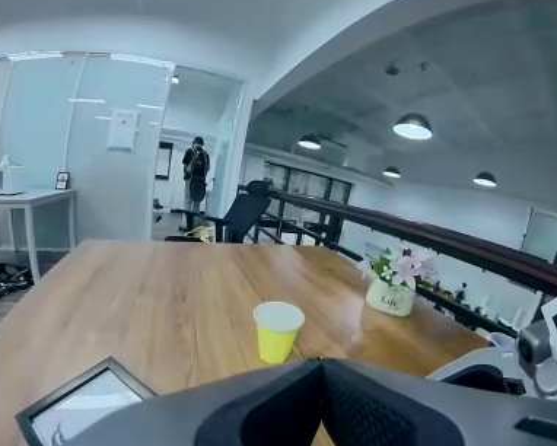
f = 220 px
As far as I can tell, pixel [503, 204] is 3.55 metres from the camera.
When pixel [124, 255] and pixel [161, 99] are compared by camera distance, the farther is pixel [161, 99].
Between pixel [129, 145] and pixel [484, 357], the lens is nearest to pixel [484, 357].
The distance between the camera and pixel [391, 344] comes out to 0.35 metres.
The depth of pixel [521, 228] is 3.16 metres.
The direct distance between pixel [391, 344] and pixel [503, 204] works out to 5.92 metres.
The real-world distance between pixel [521, 228] and pixel [161, 99] is approximately 6.95 metres.
